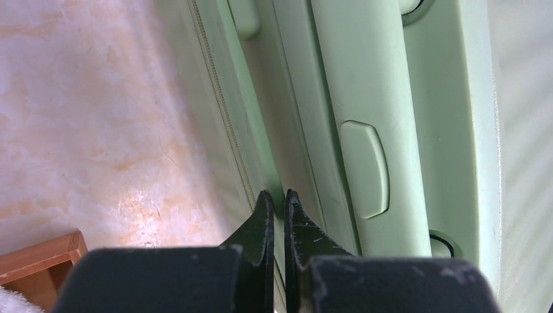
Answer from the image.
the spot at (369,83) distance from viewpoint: 11 centimetres
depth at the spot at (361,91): 11 centimetres
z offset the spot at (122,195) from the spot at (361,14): 17 centimetres
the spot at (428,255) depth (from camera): 3 centimetres
